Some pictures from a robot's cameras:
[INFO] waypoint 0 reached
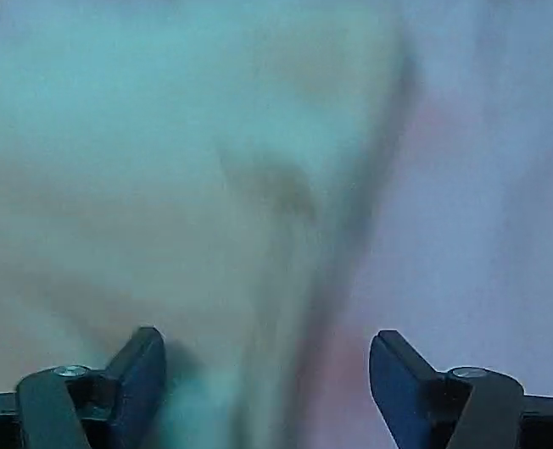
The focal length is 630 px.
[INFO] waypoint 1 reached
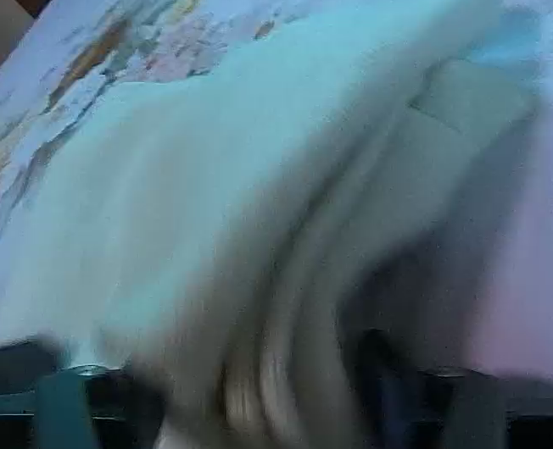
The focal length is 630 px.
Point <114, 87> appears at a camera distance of 0.43 meters.
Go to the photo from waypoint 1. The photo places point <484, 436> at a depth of 0.08 meters.
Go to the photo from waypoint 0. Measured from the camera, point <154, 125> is 0.27 meters away.
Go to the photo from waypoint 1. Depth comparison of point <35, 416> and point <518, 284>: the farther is point <518, 284>.
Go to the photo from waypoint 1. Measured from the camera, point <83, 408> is 0.09 meters away.
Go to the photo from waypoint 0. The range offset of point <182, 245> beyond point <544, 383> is 0.05 meters.
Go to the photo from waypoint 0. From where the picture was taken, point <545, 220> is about 0.21 meters away.
